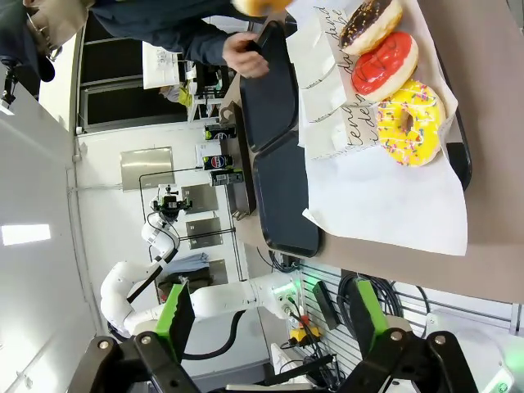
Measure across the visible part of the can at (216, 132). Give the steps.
True span ≈ 10.7 cm
Endpoints: (204, 132), (235, 132)
Span in the image = 235 - 204 = 31 px
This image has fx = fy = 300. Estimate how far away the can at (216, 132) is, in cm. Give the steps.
Depth = focal length × true span / span in the image = 300 × 10.7 / 31 = 103.5 cm
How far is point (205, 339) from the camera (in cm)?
287.3
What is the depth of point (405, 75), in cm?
24.9
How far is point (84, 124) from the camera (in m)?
2.981
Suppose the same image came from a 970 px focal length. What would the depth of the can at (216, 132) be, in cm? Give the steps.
Depth = focal length × true span / span in the image = 970 × 10.7 / 31 = 334.8 cm
